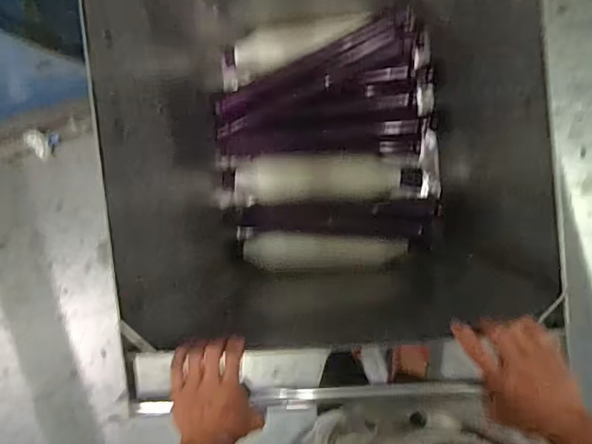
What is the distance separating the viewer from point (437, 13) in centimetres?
109.9

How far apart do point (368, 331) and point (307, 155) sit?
430 millimetres

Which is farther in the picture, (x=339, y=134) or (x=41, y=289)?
(x=41, y=289)

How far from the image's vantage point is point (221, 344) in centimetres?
56.2

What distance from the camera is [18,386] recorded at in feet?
4.88

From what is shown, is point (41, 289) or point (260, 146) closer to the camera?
point (260, 146)

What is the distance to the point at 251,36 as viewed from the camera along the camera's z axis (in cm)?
112.3

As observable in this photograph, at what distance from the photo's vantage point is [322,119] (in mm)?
1094

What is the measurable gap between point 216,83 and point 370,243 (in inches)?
20.84

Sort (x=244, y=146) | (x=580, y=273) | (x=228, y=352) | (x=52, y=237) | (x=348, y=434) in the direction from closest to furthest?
1. (x=228, y=352)
2. (x=348, y=434)
3. (x=244, y=146)
4. (x=580, y=273)
5. (x=52, y=237)

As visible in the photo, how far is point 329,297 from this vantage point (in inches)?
46.49

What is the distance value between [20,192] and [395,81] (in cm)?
109.3

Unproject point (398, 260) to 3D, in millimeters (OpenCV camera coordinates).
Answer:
(236, 88, 1163)

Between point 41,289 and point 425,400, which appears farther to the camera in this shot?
point 41,289

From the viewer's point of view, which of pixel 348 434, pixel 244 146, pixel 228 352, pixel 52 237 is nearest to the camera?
pixel 228 352

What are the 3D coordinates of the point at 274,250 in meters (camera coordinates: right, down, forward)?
(-0.049, 0.064, 1.144)

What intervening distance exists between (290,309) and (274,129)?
0.41 metres

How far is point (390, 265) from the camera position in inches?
45.95

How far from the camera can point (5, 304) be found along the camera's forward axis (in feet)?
4.84

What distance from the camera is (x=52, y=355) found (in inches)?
57.15

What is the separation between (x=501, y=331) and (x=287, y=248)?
669mm

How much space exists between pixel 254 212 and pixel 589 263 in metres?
0.88

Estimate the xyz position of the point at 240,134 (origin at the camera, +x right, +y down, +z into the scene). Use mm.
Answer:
(-120, -189, 1093)
